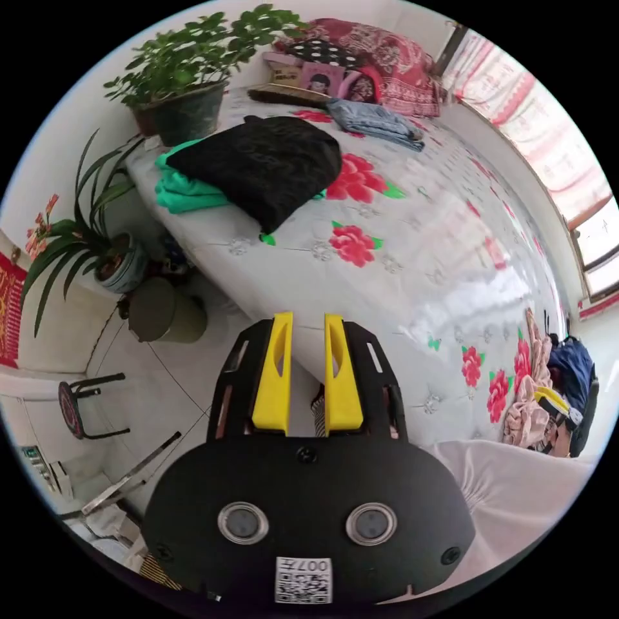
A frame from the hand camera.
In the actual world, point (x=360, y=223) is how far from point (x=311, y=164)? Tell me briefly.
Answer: That's roughly 13.1 centimeters.
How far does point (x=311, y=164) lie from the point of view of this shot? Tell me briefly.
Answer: Somewhere near 21.7 centimeters.
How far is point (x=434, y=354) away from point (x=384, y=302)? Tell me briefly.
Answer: I get 12.6 centimeters.
